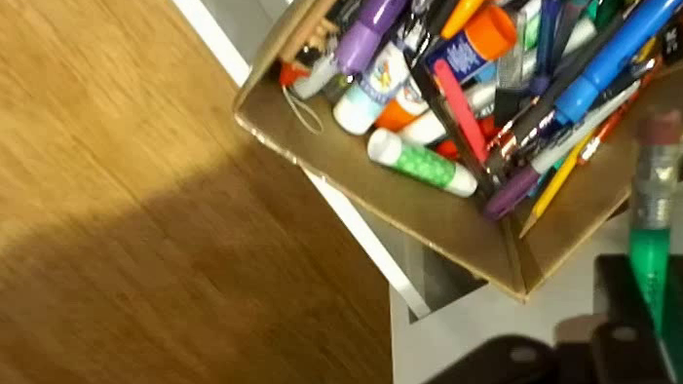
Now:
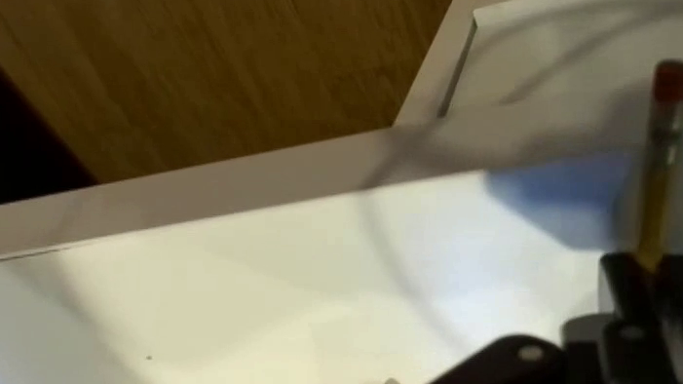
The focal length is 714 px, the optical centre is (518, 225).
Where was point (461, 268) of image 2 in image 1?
out of view
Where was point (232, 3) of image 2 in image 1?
[159, 301]
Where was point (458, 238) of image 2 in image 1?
out of view
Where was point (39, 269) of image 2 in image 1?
out of view
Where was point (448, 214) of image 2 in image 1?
out of view
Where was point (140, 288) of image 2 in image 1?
out of view
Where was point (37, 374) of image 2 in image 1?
out of view
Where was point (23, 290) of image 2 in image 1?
out of view
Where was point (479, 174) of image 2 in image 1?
out of view
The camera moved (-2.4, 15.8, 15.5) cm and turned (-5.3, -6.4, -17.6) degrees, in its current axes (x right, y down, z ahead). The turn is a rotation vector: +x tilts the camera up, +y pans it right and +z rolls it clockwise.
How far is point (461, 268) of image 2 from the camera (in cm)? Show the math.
In image 1: out of view, so can't triangulate
Depth by eye ≈ 18.6 cm
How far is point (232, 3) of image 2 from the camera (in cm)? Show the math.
In image 1: (159, 301)
Lens distortion: small
Corrected for the turn = (159, 301) rotated by (5.3, 6.4, 17.6) degrees = (257, 139)
Shift in y = 139 − 3 = 136 px
Pixels from centre = 139 − 225 = -86 px
Depth = (focal length × move down − pixels from centre × move ahead) ÷ shift = (714 × 15.8 − (-86) × 15.5) ÷ 136 = (11281.2 − (-1333)) ÷ 136 = 12614.2 ÷ 136 = 92.8 cm
